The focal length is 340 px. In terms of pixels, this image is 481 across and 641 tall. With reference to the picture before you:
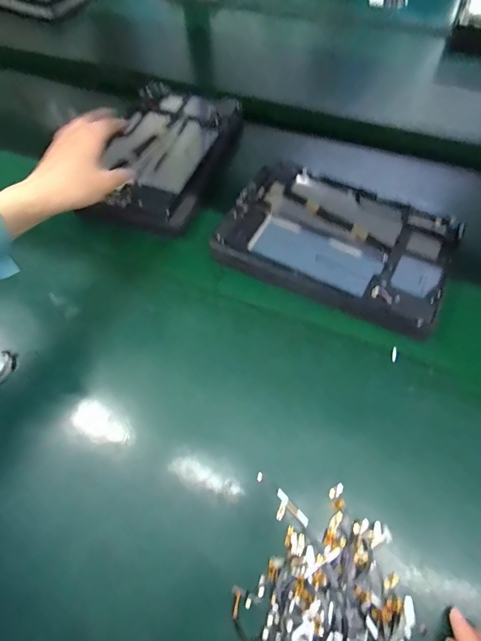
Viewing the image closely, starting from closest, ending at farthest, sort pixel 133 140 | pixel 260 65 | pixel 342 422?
pixel 342 422
pixel 133 140
pixel 260 65

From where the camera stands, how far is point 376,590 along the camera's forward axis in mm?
243

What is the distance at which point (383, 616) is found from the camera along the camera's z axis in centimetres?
23.4

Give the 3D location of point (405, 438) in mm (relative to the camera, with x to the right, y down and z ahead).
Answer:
(146, 104, 299)

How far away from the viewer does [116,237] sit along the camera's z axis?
39.9cm

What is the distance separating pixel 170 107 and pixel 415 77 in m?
0.637

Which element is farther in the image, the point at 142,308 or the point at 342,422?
the point at 142,308

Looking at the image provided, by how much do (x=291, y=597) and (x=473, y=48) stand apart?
0.814 meters

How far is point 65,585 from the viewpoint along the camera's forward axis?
0.314 meters

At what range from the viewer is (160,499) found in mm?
357

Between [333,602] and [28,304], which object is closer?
[333,602]

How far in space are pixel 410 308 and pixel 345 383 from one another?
9.5cm

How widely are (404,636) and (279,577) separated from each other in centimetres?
9.0

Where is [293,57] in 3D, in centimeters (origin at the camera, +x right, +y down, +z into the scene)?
(12.8, -63.6, 82.1)

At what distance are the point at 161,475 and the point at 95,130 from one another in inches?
14.06

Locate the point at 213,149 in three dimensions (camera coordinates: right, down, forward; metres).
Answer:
(-0.036, -0.226, 0.447)

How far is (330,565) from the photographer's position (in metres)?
0.251

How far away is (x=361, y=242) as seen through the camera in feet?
1.220

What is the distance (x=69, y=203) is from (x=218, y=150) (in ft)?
0.742

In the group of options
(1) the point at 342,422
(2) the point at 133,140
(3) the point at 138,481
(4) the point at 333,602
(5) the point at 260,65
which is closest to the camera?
(4) the point at 333,602

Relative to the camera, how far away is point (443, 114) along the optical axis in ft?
2.592

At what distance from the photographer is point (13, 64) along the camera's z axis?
0.650 metres
